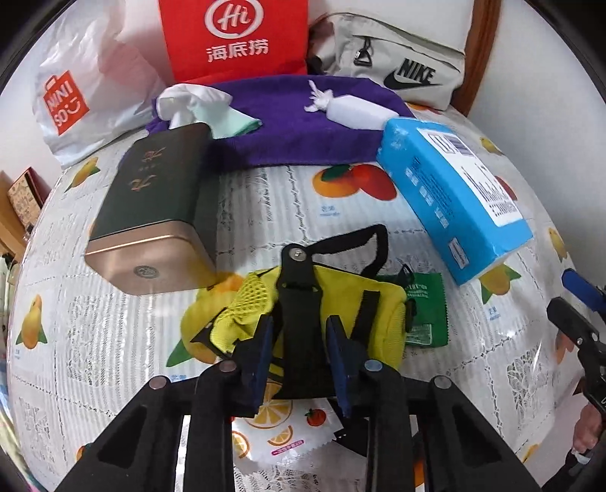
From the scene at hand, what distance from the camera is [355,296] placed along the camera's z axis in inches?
4.98

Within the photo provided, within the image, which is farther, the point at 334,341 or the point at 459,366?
the point at 459,366

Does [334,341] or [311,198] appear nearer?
[334,341]

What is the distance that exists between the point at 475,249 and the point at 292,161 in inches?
6.91

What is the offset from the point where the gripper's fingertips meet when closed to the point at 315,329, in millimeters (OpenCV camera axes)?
(9, -1, -16)

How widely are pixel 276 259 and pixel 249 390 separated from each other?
107 millimetres

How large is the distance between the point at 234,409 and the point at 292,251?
3.78 inches

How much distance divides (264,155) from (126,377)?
217mm

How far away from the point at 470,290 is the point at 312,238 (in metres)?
0.14

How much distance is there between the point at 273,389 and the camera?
10.0 centimetres

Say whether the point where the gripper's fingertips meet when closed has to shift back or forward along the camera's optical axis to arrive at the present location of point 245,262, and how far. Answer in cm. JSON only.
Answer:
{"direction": "forward", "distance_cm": 3.4}

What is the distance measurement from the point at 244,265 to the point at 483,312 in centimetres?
19.8

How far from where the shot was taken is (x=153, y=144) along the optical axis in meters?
0.14

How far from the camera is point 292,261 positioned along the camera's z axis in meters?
0.14

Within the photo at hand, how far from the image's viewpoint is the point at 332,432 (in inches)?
4.05

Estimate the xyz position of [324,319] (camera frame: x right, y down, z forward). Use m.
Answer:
(0.013, 0.030, 0.121)

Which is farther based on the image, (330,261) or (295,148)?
(295,148)

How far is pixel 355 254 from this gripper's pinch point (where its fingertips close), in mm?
71

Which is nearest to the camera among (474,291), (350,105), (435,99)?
(474,291)

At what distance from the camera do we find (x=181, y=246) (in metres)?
0.11

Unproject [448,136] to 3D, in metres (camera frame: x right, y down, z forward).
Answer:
(0.147, -0.125, 0.170)

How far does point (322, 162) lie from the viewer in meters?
0.21

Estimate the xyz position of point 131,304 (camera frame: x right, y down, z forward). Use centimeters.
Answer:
(-12.8, 3.2, 14.2)

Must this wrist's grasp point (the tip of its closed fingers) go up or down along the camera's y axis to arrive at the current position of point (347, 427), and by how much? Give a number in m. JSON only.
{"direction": "down", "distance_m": 0.057}

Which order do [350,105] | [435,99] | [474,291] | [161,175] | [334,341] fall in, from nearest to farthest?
[334,341], [161,175], [474,291], [350,105], [435,99]

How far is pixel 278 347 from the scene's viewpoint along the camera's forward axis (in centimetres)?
11.2

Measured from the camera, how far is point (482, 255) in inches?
4.89
